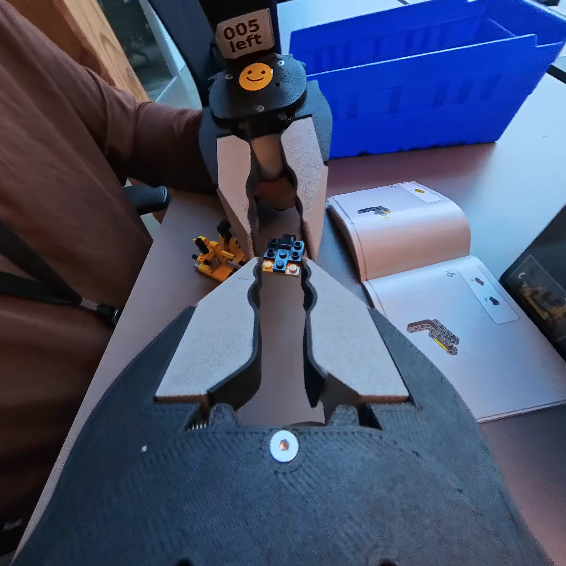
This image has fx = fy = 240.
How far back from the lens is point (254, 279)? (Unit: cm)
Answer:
approx. 11.2 centimeters
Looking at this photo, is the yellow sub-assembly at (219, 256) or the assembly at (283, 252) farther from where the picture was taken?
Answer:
the yellow sub-assembly
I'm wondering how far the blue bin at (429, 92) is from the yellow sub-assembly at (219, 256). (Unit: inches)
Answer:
approx. 11.3 inches
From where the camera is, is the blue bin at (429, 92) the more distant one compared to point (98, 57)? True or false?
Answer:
false
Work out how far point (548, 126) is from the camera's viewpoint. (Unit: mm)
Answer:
approx. 299 millimeters
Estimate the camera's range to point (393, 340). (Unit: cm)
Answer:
approx. 8.0 centimeters
